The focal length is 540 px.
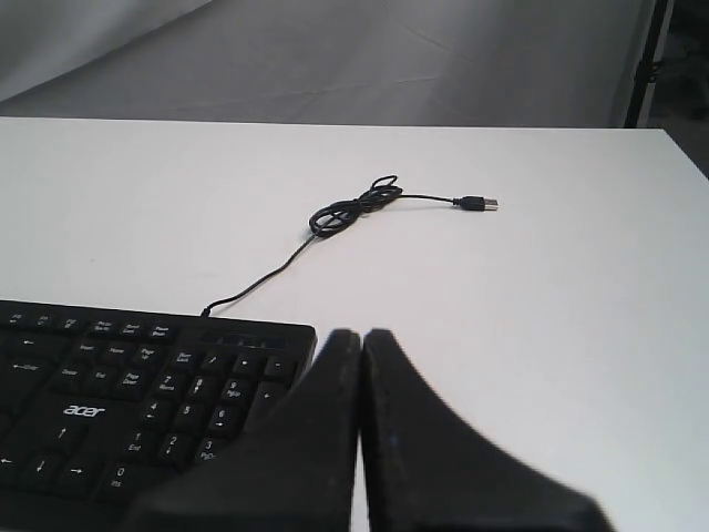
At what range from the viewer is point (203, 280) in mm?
389

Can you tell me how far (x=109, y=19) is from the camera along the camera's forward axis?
1057 millimetres

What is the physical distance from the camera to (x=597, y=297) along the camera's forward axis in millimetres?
366

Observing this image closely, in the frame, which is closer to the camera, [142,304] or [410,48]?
[142,304]

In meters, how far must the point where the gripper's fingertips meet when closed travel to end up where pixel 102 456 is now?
0.182

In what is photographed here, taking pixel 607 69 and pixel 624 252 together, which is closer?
pixel 624 252

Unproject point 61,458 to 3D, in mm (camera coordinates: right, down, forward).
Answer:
(-131, 96, 248)

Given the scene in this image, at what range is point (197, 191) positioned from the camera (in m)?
0.501

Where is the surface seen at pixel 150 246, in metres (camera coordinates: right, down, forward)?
(-0.158, 0.002, 0.427)

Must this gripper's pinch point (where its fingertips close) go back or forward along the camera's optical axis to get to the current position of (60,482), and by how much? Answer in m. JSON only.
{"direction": "forward", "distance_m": 0.118}

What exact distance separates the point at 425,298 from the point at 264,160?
0.262 m

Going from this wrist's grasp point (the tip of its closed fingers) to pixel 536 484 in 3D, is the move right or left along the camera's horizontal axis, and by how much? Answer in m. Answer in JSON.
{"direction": "right", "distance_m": 0.018}

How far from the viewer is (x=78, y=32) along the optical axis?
1070mm

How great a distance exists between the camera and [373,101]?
1110 mm

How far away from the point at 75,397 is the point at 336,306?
0.159 metres

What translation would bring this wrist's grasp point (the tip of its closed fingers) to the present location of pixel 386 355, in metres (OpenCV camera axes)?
(0.005, -0.013, -0.018)

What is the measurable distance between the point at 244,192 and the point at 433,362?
0.259 metres

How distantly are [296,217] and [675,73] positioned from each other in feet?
7.164

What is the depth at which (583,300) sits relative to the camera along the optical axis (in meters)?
0.364

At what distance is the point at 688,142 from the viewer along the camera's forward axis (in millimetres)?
1845

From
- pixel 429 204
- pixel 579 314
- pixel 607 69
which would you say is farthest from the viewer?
pixel 607 69

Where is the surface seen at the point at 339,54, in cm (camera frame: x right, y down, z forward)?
(-2.7, -37.0, 107.4)

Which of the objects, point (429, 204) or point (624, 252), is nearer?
point (624, 252)

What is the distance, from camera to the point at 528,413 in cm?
29.0

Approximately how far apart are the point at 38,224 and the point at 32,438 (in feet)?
0.844

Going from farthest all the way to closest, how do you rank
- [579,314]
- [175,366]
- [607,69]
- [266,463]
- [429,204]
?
[607,69] → [429,204] → [579,314] → [175,366] → [266,463]

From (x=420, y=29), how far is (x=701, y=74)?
153.3 cm
